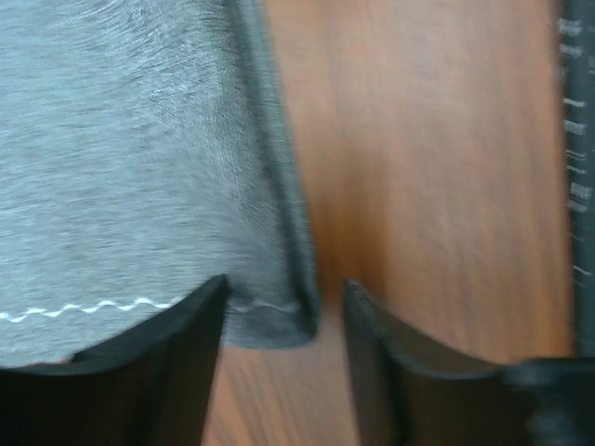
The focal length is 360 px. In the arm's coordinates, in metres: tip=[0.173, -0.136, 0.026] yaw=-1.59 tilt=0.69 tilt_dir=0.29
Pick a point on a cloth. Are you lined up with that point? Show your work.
Cloth: pixel (150, 183)
Spot straight below the gripper: (288, 279)
Gap right in the image ≈ -0.065 m
Gap up in the image ≈ 0.039 m
Image right, in the arm's axes = (cos(yaw), sin(yaw)) = (cos(-1.59), sin(-1.59)) = (-0.019, -1.000)
Image up, in the arm's axes = (-sin(yaw), cos(yaw)) = (1.000, -0.019)
Move = gap right × image right + gap up × image up = -0.065 × (-0.019, -1.000) + 0.039 × (1.000, -0.019) = (0.040, 0.064) m
Target = tip + move = (0.173, -0.136) + (0.040, 0.064) = (0.213, -0.072) m
Distance to move = √(0.040² + 0.064²) = 0.075 m
Lined up (within 0.02 m)? 0.075 ≥ 0.02, so no
